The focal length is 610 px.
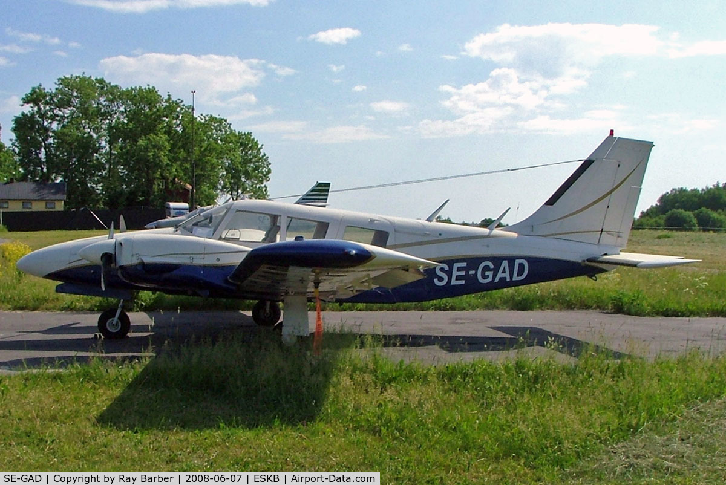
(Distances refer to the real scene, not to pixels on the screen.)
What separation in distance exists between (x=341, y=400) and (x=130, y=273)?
13.6 ft

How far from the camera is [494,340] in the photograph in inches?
399

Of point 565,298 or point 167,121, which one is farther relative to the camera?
point 167,121

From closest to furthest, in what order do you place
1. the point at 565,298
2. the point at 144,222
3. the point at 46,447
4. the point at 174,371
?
the point at 46,447 < the point at 174,371 < the point at 565,298 < the point at 144,222

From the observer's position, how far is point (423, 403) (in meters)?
6.19

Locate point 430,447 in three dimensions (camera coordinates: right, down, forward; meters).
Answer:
(0.58, 1.77, 5.28)

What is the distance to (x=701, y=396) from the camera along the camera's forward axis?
645 centimetres

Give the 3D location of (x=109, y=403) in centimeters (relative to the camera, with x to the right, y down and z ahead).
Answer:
(-250, 159, 604)

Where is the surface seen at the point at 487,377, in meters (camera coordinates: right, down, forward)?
(1.43, 1.56, 7.04)

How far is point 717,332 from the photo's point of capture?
427 inches

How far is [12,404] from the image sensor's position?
5.84 m

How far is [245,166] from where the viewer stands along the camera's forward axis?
240 feet

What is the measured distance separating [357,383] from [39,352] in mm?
4778

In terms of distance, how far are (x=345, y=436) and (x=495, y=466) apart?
1338 mm

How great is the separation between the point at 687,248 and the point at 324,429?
130 feet

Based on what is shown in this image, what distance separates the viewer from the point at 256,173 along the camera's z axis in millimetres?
73188

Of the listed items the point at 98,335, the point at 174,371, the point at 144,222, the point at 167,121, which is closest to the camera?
the point at 174,371

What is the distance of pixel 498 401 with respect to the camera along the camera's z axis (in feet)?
20.9

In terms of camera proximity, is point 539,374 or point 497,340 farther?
point 497,340

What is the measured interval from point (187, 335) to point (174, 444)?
16.1 feet

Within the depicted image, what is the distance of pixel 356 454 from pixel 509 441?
1369 mm

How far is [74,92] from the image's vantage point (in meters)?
70.8

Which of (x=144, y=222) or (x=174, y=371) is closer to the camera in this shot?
(x=174, y=371)
